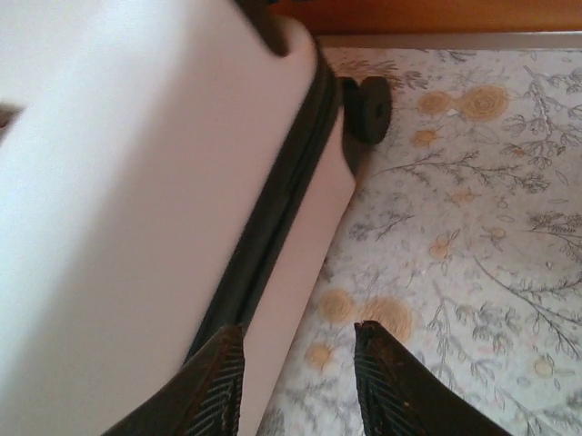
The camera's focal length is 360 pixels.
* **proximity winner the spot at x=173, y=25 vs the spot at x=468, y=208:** spot at x=173, y=25
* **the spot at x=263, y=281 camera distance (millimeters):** 196
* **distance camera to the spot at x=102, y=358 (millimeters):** 132
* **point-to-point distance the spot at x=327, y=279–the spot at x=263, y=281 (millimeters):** 106
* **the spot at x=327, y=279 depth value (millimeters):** 291
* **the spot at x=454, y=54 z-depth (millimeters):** 334
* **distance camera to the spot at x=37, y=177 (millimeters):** 116
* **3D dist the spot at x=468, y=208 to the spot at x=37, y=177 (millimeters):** 264
